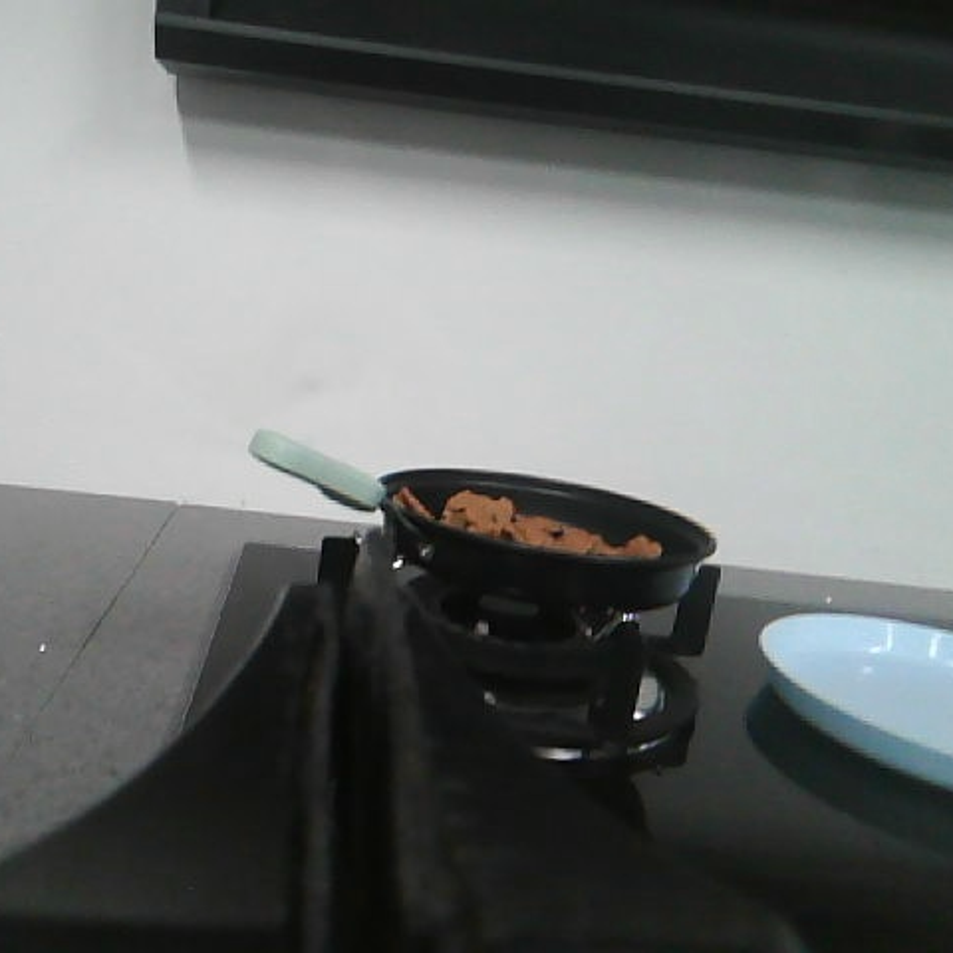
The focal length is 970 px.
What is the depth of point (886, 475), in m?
0.77
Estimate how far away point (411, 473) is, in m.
0.53
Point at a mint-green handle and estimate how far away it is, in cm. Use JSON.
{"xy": [348, 485], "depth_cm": 40.7}
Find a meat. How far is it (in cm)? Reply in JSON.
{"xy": [481, 515], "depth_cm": 50.7}
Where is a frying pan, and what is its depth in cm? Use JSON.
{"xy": [560, 580], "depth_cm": 40.4}
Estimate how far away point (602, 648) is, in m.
0.42
